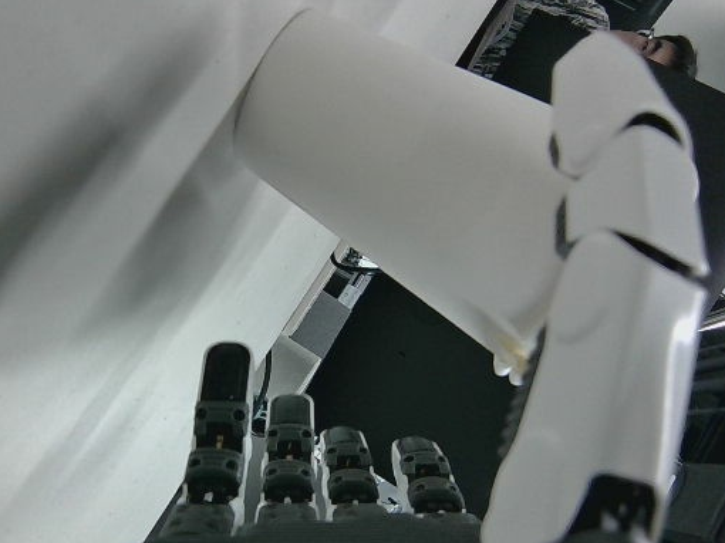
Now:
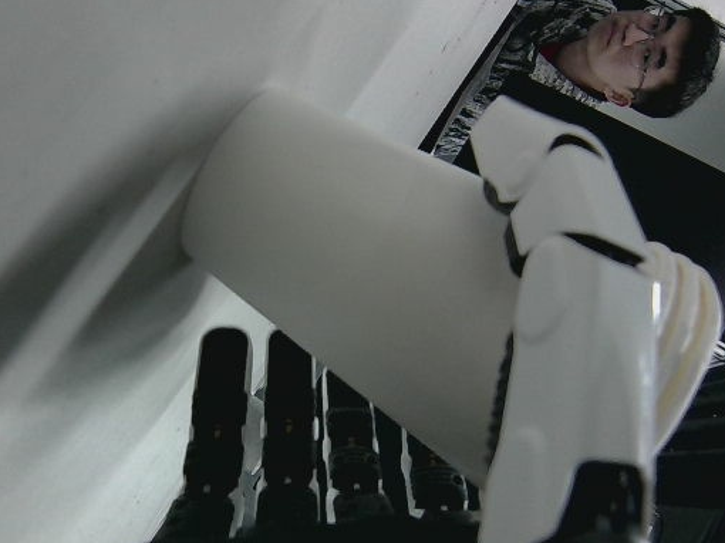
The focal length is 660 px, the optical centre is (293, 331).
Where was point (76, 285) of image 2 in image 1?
[193, 129]
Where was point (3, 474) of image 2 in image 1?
[127, 300]
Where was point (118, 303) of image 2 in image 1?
[215, 160]
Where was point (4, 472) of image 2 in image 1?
[128, 299]
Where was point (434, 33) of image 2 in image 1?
out of view
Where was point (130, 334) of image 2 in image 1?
[219, 197]
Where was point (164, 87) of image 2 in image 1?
out of view
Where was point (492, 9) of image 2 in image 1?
out of view
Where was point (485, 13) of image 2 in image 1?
out of view
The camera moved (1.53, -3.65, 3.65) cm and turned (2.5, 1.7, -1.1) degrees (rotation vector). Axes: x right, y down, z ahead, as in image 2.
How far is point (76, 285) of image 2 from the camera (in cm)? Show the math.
Match in image 1: (193, 129)
Lens distortion: small
With the camera's turn undone = (193, 129) rotated by (-2.5, -1.7, 1.1) degrees = (178, 157)
Parallax in y = 157 − 285 = -128 px
Pixels from centre = 157 − 331 = -174 px
Depth = (focal length × move down − pixels from centre × move ahead) / parallax = (660 × (-3.65) − (-174) × 3.65) / (-128) = (-2409 − (-635.1)) / (-128) = -1773.9 / (-128) = 13.9 cm
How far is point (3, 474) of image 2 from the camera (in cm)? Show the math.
Match in image 1: (127, 300)
Lens distortion: small
With the camera's turn undone = (127, 300) rotated by (-2.5, -1.7, 1.1) degrees = (107, 325)
Parallax in y = 325 − 474 = -149 px
Pixels from centre = 325 − 331 = -6 px
Depth = (focal length × move down − pixels from centre × move ahead) / parallax = (660 × (-3.65) − (-6) × 3.65) / (-149) = (-2409 − (-21.9)) / (-149) = -2387.1 / (-149) = 16.0 cm
